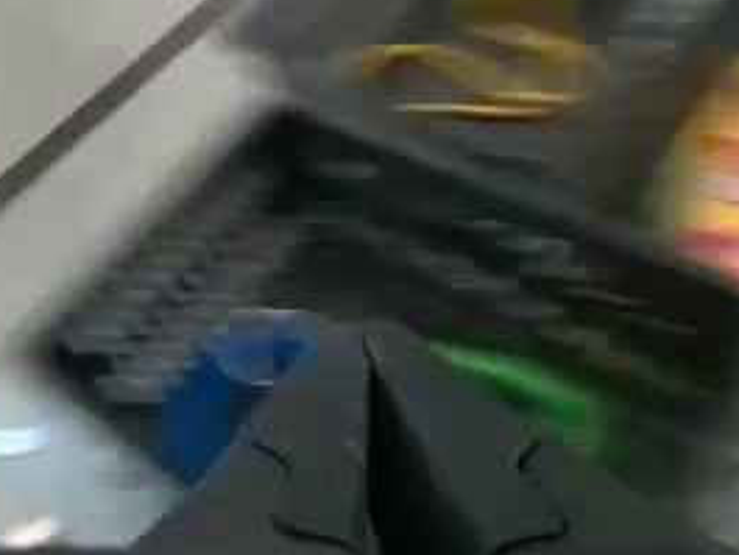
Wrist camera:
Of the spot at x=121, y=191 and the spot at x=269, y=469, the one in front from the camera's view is the spot at x=269, y=469.
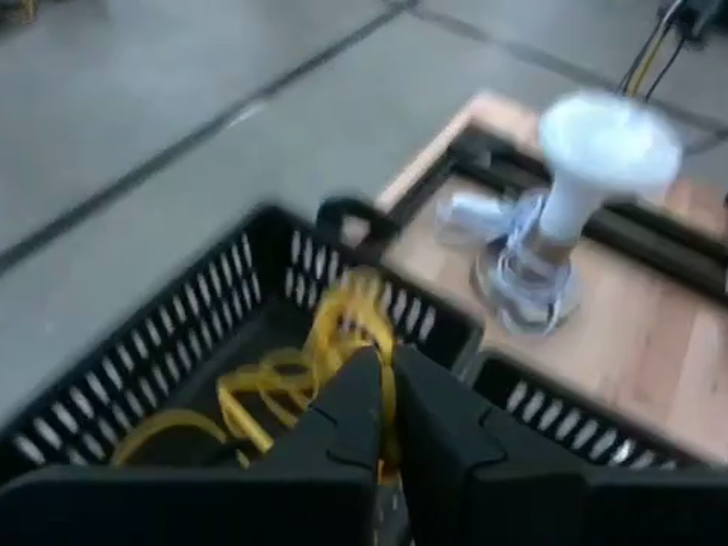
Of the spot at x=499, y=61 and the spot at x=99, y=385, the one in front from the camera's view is the spot at x=99, y=385.
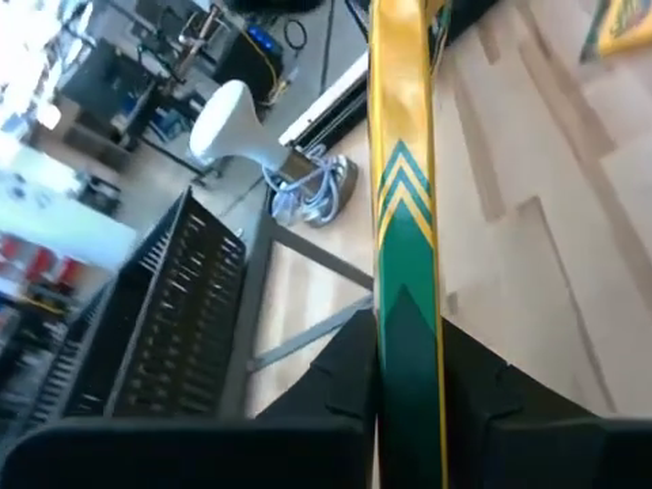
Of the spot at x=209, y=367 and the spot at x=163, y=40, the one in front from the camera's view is the spot at x=209, y=367.
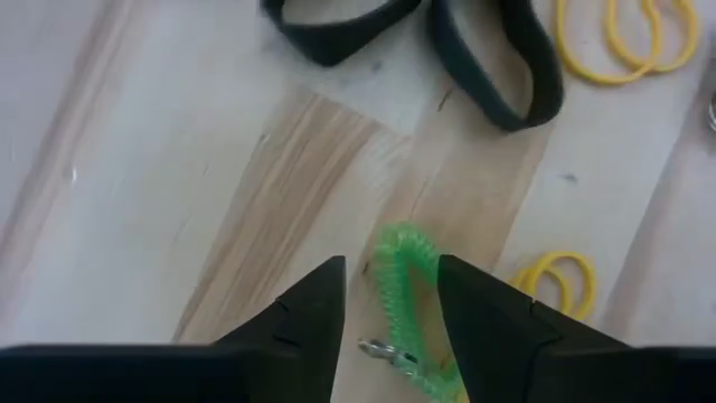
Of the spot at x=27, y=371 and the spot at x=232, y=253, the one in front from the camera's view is the spot at x=27, y=371.
